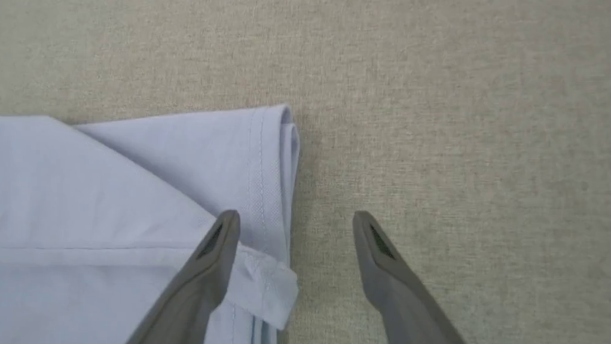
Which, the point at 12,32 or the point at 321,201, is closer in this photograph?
the point at 321,201

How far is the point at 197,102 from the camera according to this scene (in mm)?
187

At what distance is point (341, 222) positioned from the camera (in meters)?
0.148

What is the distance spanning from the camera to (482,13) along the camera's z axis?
0.167m

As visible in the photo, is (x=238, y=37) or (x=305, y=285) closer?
(x=305, y=285)

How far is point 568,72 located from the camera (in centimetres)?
14.7

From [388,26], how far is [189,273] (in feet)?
0.561

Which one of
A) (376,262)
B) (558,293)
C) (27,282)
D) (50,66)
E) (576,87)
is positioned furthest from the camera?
(50,66)

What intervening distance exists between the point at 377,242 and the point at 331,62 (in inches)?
4.75

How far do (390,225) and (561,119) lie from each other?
0.096 metres

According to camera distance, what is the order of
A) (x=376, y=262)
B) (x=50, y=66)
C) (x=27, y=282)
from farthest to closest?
(x=50, y=66)
(x=27, y=282)
(x=376, y=262)

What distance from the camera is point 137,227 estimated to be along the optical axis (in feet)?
0.497

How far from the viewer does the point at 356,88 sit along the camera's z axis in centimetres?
16.7

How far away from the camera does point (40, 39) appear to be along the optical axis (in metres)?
0.254

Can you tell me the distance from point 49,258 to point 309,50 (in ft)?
0.655

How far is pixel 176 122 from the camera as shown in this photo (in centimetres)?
16.9

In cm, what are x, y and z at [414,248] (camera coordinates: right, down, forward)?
(5.1, 3.6, 13.9)

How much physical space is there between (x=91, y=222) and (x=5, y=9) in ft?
1.024

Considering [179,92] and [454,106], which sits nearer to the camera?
[454,106]

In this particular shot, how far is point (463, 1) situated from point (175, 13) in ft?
0.647

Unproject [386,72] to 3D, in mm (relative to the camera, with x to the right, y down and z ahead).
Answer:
(45, -55, 166)

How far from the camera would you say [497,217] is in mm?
135

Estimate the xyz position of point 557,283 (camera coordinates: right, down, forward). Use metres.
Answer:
(0.109, 0.048, 0.124)
